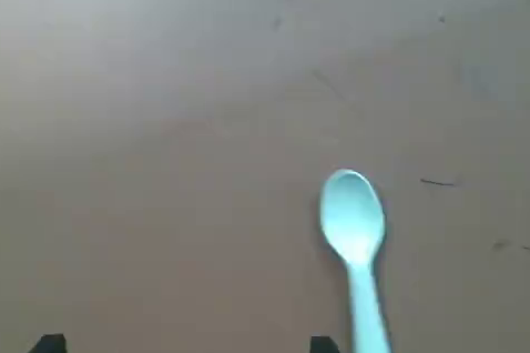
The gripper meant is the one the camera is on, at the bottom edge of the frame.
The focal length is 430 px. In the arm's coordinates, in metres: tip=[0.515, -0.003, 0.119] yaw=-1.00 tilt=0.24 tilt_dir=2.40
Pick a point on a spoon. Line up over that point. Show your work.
Spoon: at (350, 205)
Spot straight below the gripper: (245, 247)
Error right in the image ≈ 0.062 m
Error up in the image ≈ 0.029 m
Image right, in the arm's axes = (cos(yaw), sin(yaw)) = (cos(-1.00), sin(-1.00)) = (0.540, -0.841)
Image up, in the arm's axes = (-sin(yaw), cos(yaw)) = (0.841, 0.540)
Move = error right × image right + error up × image up = 0.062 × (0.540, -0.841) + 0.029 × (0.841, 0.540) = (0.058, -0.036) m
Target = tip + move = (0.515, -0.003) + (0.058, -0.036) = (0.573, -0.039) m
Length of the move = √(0.058² + (-0.036)²) = 0.068 m
Already lined up (within 0.02 m)? 0.068 ≥ 0.02, so no
